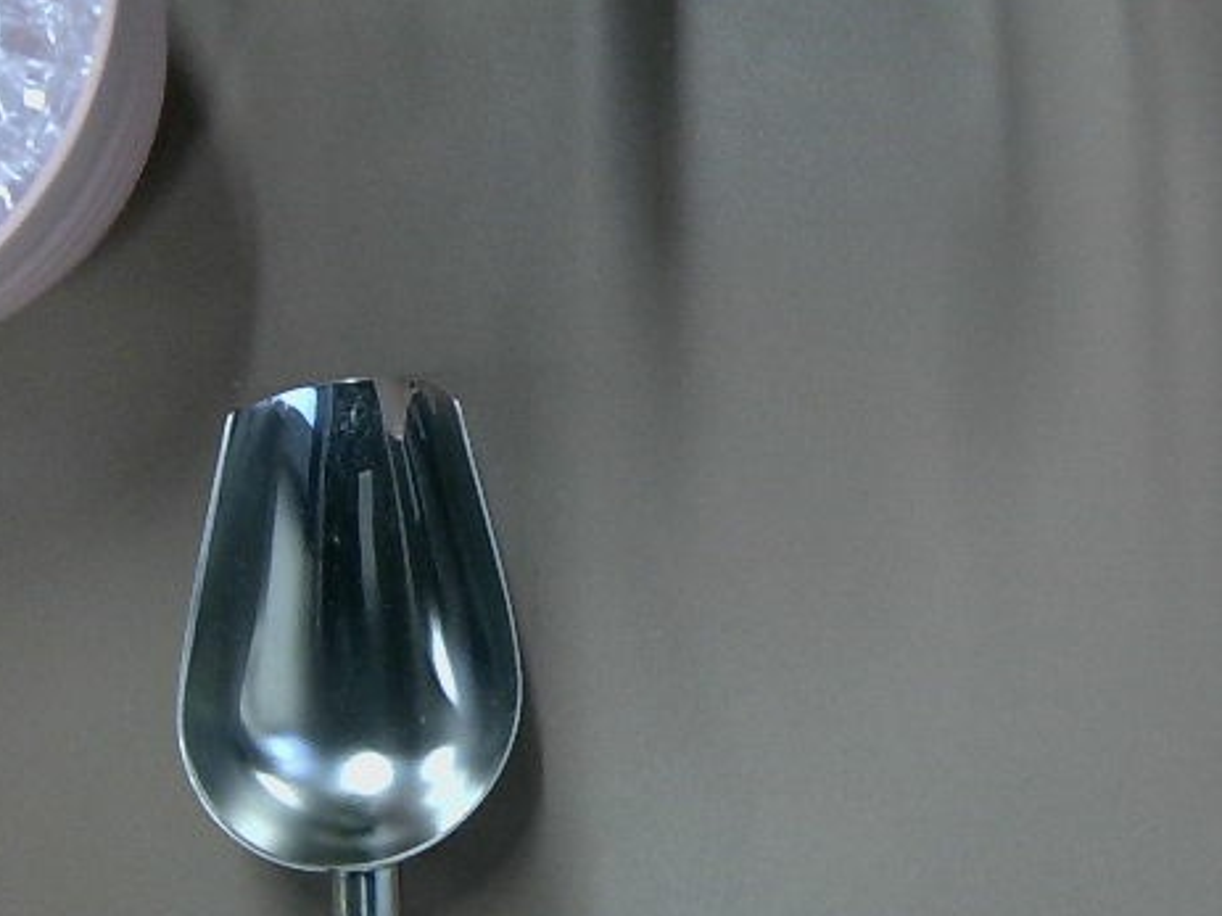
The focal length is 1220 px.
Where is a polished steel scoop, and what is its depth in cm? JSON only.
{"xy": [352, 692], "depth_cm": 35.9}
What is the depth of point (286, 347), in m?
0.388
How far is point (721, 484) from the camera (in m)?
0.391
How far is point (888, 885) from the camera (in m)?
0.393
